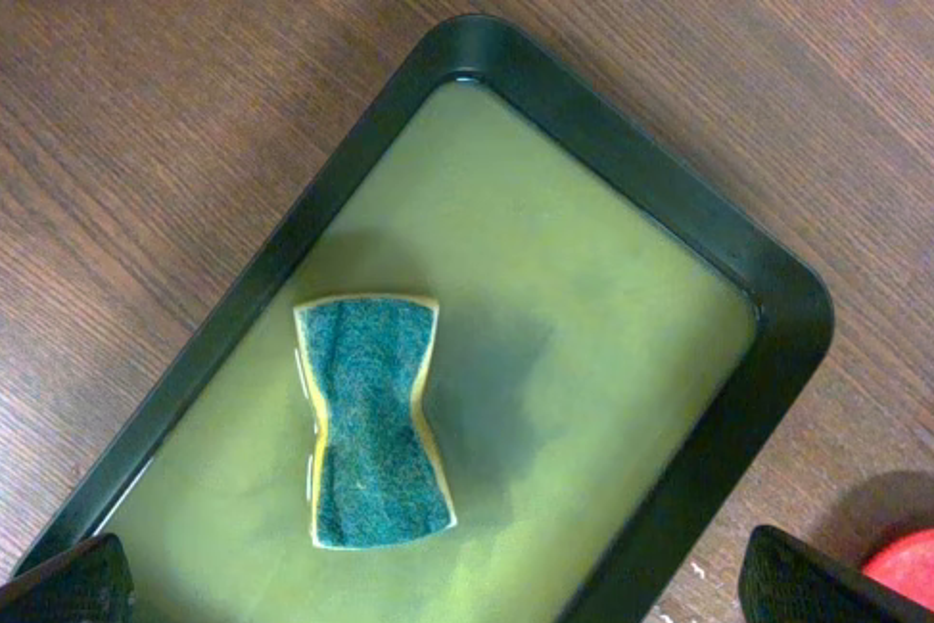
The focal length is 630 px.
- axial distance tip to the blue-green sponge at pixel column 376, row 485: 0.107 m
- lateral gap from the gripper to the blue-green sponge: left 0.022 m
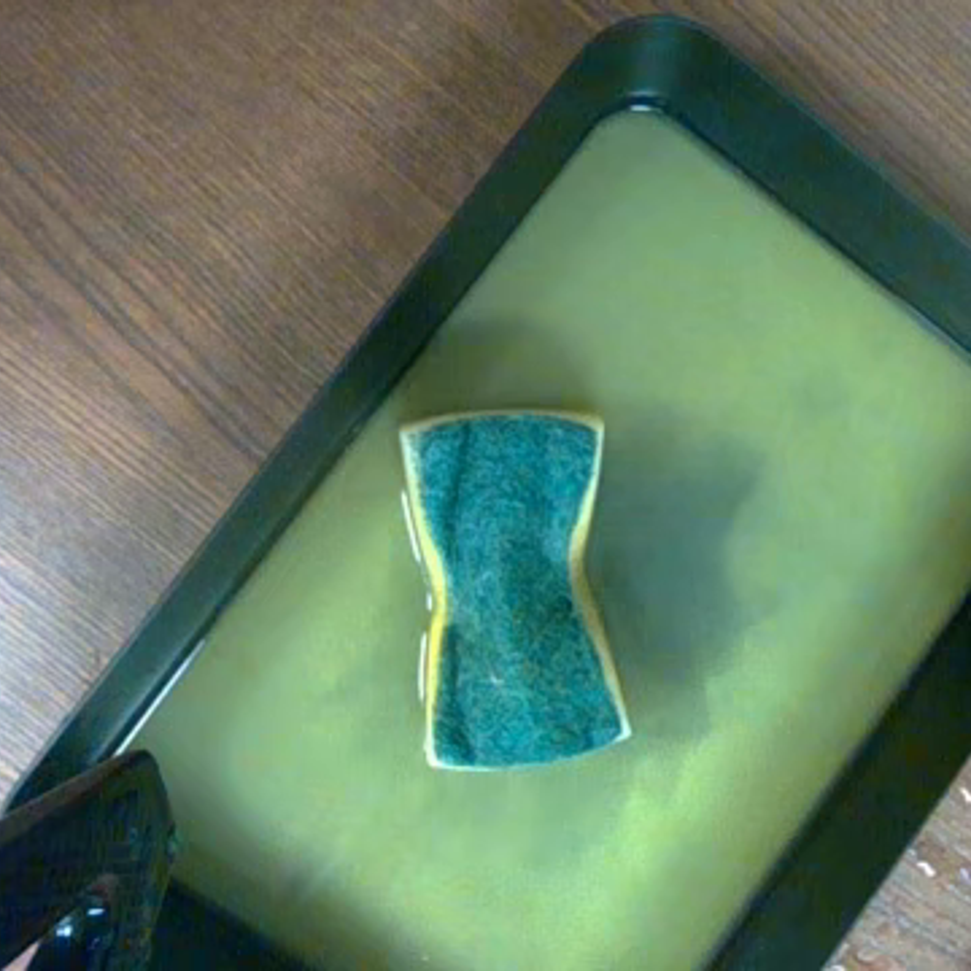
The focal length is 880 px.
- axial distance tip to the blue-green sponge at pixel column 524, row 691: 0.106 m
- lateral gap from the gripper to the blue-green sponge: left 0.020 m
